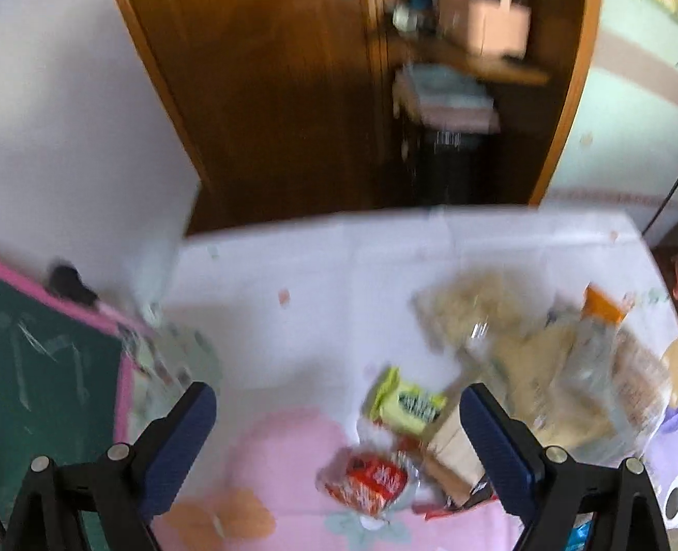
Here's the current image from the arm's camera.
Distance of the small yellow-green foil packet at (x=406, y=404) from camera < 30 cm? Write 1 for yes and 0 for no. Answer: 1
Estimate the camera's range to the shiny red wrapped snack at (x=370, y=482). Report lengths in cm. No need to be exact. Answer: 20
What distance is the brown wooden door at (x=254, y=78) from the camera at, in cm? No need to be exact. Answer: 102
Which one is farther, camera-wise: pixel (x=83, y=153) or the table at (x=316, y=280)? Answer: pixel (x=83, y=153)
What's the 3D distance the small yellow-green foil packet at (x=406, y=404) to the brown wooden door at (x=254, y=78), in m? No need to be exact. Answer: 1.22
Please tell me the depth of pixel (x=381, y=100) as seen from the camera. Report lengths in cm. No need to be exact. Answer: 113
